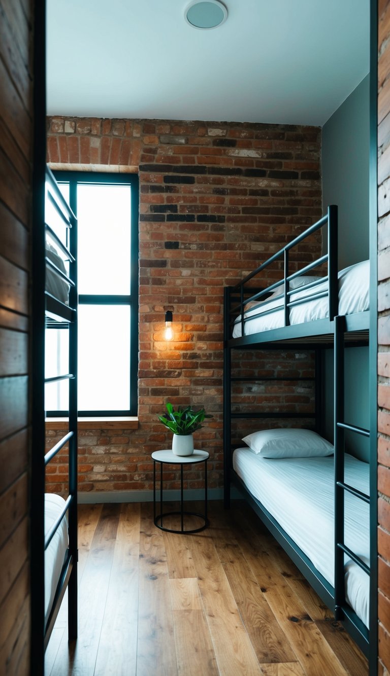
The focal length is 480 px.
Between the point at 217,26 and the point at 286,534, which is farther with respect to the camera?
the point at 217,26

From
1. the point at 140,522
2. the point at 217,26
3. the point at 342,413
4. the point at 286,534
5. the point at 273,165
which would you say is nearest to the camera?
the point at 342,413

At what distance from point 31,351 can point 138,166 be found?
112 inches

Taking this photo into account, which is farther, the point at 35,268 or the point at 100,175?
the point at 100,175

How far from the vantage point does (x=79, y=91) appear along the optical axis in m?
3.32

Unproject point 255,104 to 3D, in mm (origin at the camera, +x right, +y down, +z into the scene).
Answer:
(441, -1712, 3539)

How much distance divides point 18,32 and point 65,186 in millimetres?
2857

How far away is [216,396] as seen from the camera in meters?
3.81

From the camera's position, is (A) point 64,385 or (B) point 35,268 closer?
(B) point 35,268

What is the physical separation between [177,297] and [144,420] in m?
0.99

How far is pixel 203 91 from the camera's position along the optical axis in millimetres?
3336

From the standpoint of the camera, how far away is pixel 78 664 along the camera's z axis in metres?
1.78

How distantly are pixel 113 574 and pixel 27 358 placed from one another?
175 cm

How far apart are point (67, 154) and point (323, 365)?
8.46 feet

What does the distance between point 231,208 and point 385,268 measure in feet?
8.78

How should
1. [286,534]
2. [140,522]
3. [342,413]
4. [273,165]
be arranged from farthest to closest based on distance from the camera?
[273,165]
[140,522]
[286,534]
[342,413]

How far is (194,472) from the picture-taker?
378cm

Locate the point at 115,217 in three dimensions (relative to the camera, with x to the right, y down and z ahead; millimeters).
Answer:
(-651, -989, 3953)

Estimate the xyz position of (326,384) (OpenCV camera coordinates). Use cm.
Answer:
(104, 37, 384)

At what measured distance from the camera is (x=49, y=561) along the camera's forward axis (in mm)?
1449

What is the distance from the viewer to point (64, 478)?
11.9ft

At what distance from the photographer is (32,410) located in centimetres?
126

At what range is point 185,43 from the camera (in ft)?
9.21
